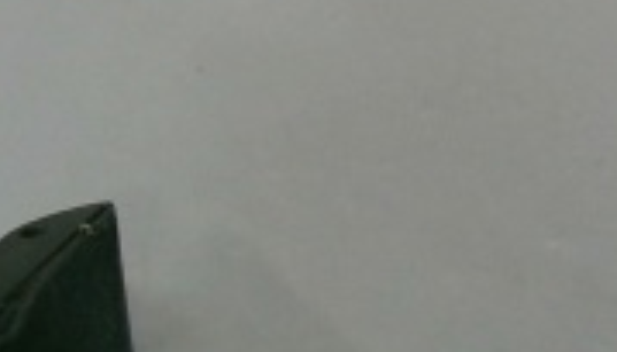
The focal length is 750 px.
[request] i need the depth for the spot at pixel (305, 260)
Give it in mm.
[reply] Looks like 112 mm.
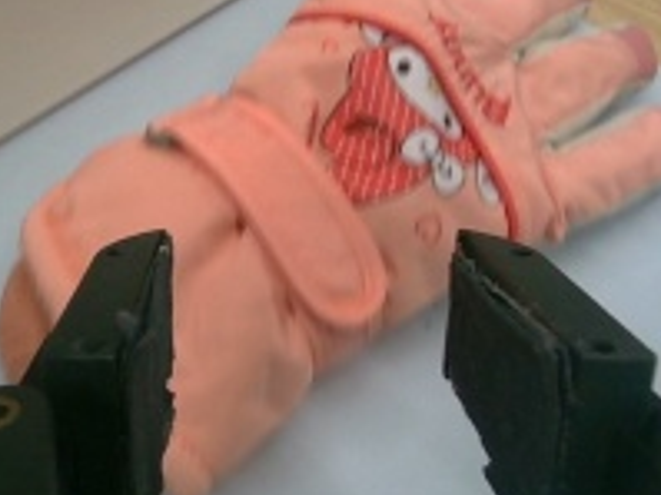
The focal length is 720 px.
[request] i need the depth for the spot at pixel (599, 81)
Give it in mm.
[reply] Looks like 223 mm.
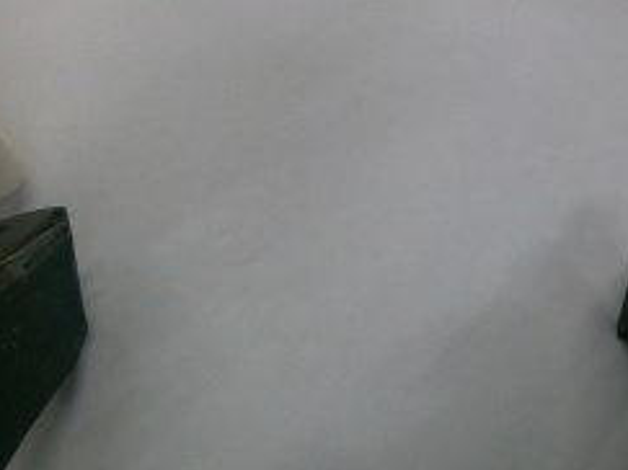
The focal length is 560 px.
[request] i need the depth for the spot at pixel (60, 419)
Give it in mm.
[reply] Looks like 91 mm.
